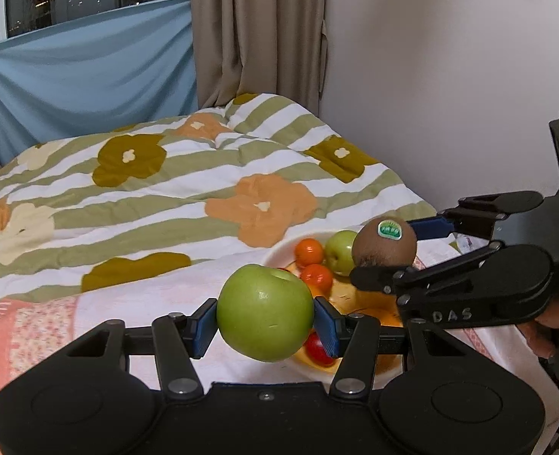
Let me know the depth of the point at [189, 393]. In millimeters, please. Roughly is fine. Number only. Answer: 56
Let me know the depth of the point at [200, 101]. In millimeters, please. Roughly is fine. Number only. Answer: 1190
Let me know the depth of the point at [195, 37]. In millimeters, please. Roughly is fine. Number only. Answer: 965
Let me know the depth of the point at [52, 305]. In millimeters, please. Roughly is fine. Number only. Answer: 265
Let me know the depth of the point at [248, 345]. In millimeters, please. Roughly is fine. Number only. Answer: 122
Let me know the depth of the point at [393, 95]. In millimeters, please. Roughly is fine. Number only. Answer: 958
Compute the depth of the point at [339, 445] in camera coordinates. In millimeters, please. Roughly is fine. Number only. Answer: 42
